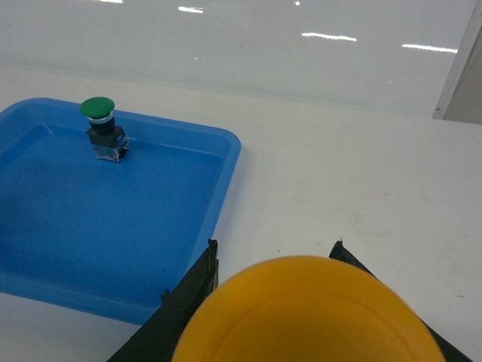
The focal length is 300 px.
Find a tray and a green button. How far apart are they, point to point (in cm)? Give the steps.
Tray: at (99, 234), depth ≈ 31.5 cm
Green button: at (98, 107), depth ≈ 34.1 cm
Offset in the image plane ≈ 14.1 cm
Depth offset = 34.1 - 31.5 = 2.6 cm
Straight-line distance = √(offset in the image plane² + depth offset²) = √(14.1² + 2.6²) = 14.3 cm
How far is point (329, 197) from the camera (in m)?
0.379
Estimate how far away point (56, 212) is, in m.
0.331
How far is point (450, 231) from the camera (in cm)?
35.7
